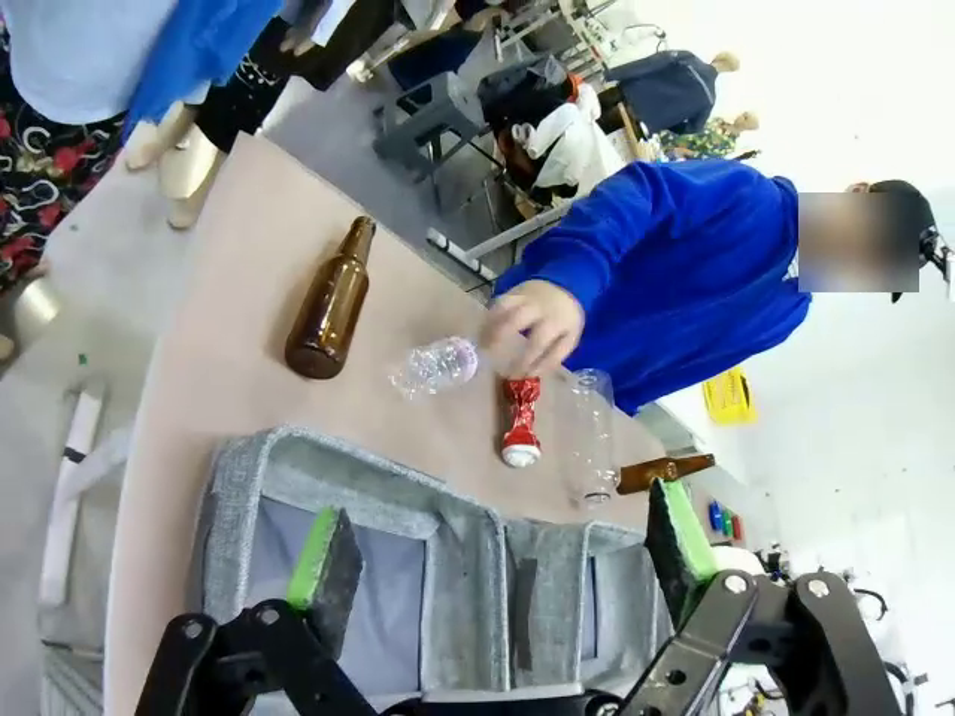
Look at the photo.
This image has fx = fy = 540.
the brown bottle seen at column 320, row 339 depth estimate (cm): 44.6
distance from camera to the small labelled plastic bottle seen at column 436, row 366 (cm): 58.1
true width of the brown bottle seen at column 320, row 339 (cm): 5.2
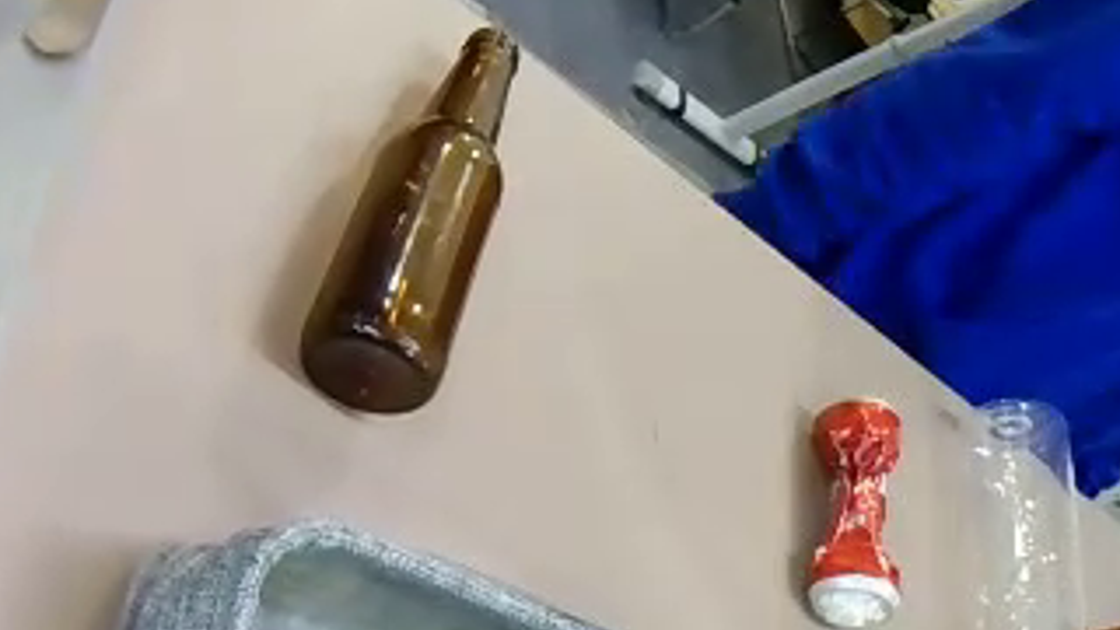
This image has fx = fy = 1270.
the red can seen at column 855, row 439 depth estimate (cm): 72.3
distance from camera to the brown bottle seen at column 386, row 309 (cm): 44.3
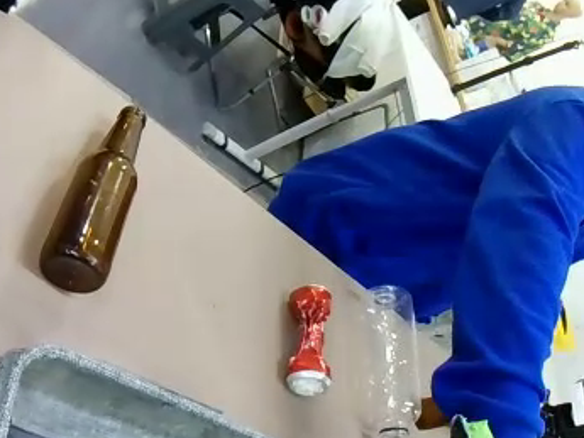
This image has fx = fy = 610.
the brown bottle seen at column 80, row 246 depth estimate (cm): 44.0
distance from camera to the shiny red crushed can seen at column 310, row 301 (cm): 72.4
